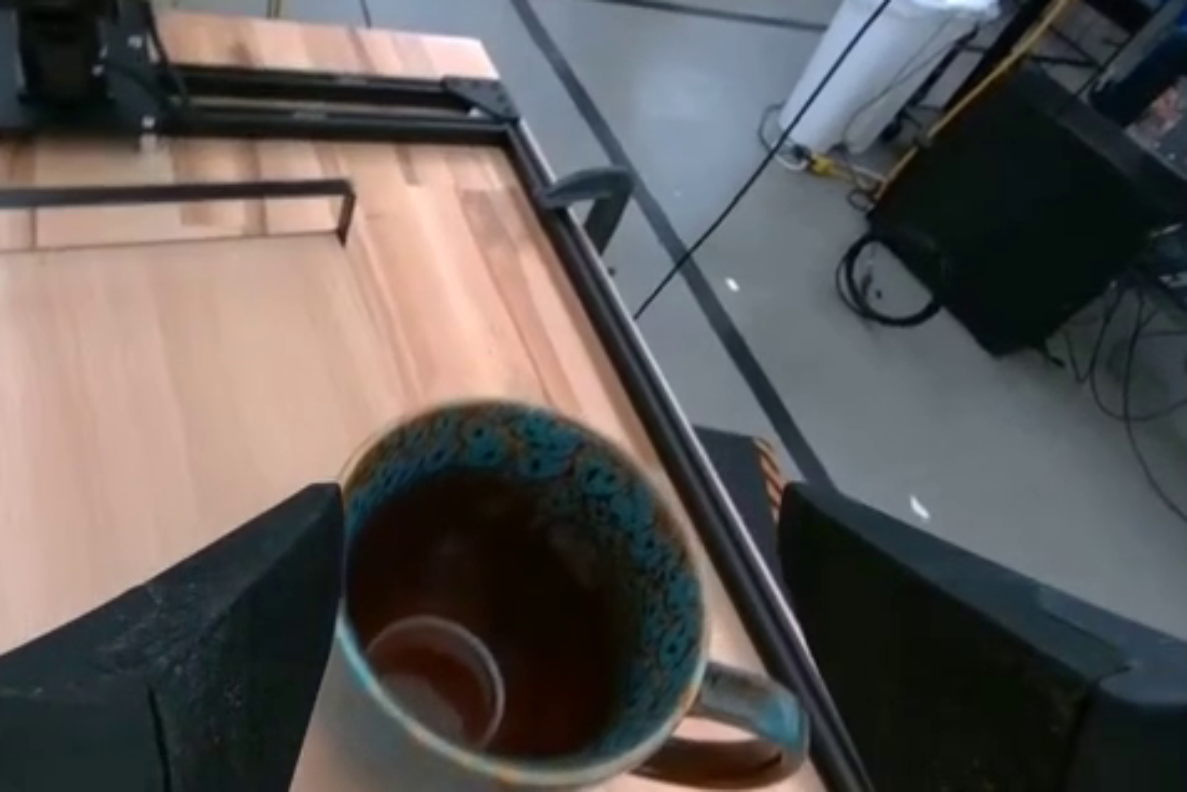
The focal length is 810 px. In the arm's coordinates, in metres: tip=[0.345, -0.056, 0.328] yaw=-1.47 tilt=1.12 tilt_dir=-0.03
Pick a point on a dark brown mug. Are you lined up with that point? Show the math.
Dark brown mug: pixel (503, 606)
Going straight down, the gripper lands at: (440, 722)
Offset right in the picture ~ 0.036 m
Offset up in the picture ~ 0.067 m
Picture right, in the arm's axes = (cos(yaw), sin(yaw)) = (cos(-1.47), sin(-1.47)) = (0.101, -0.995)
Picture up, in the arm's axes = (-sin(yaw), cos(yaw)) = (0.995, 0.101)
Move = offset right * picture right + offset up * picture up = 0.036 * (0.101, -0.995) + 0.067 * (0.995, 0.101) = (0.070, -0.029) m
New position = tip + move = (0.345, -0.056) + (0.070, -0.029) = (0.415, -0.085) m
Distance to move = sqrt(0.070**2 + (-0.029)**2) = 0.076 m
Lined up (within 0.02 m)? 0.076 >= 0.02, so no
